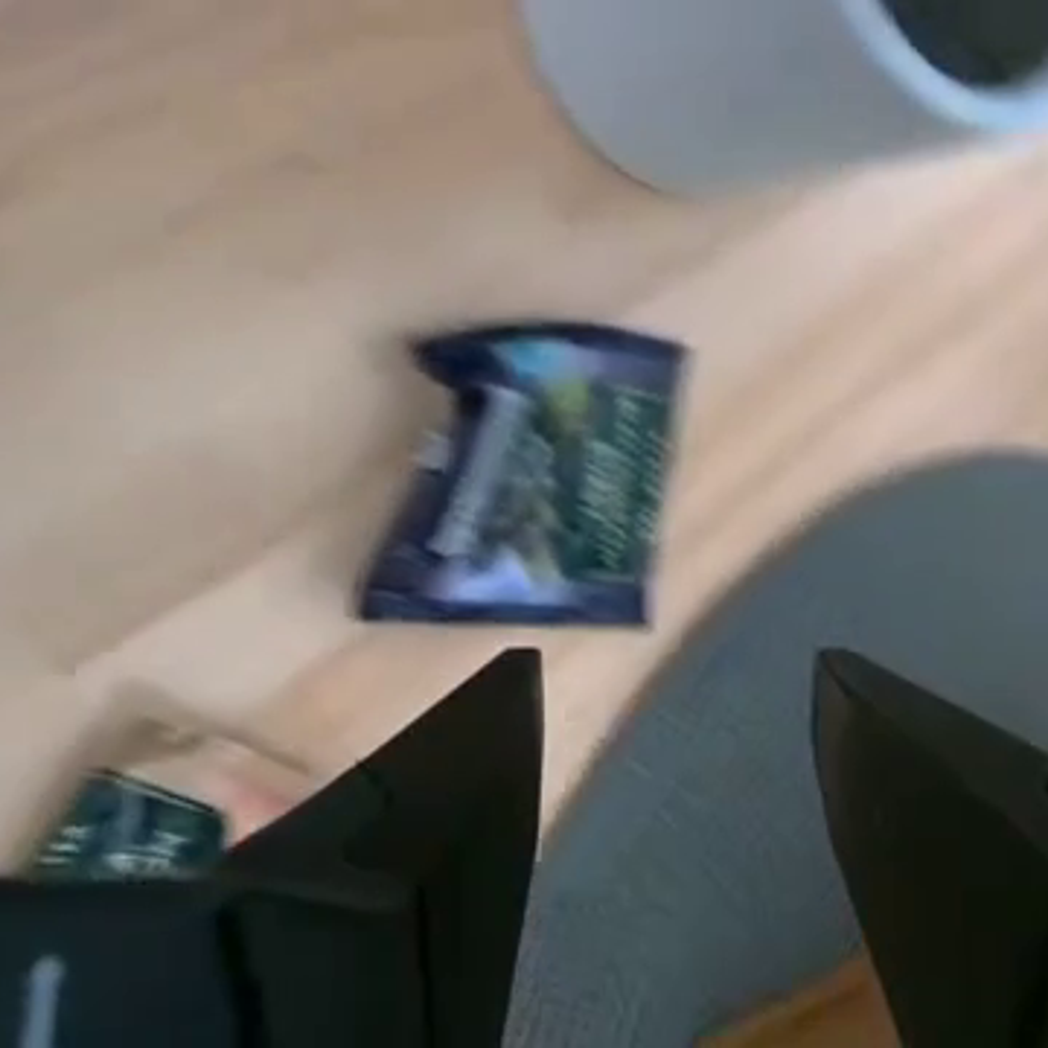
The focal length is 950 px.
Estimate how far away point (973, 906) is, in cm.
6.9
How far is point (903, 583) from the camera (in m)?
0.27
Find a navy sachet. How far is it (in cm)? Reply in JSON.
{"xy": [525, 475], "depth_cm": 19.0}
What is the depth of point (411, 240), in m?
0.17
